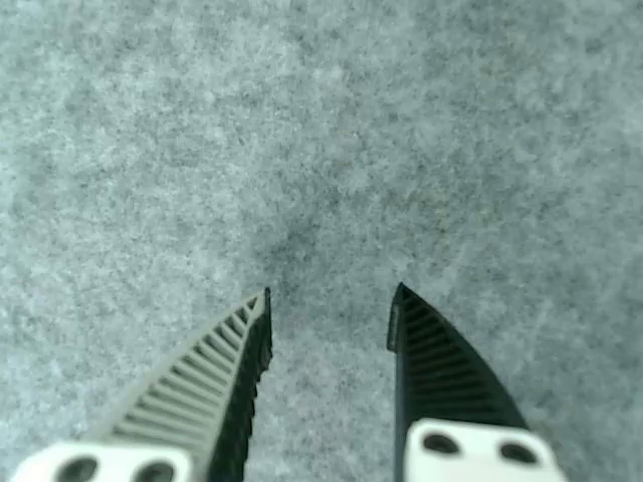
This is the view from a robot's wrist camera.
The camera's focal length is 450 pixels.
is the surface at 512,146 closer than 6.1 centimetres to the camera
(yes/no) No
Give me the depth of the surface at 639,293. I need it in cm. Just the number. 13.2
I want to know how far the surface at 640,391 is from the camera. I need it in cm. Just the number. 13.6
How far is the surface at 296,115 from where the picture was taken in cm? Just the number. 12.4
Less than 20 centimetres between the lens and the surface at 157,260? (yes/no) Yes
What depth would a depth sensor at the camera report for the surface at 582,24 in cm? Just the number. 12.3
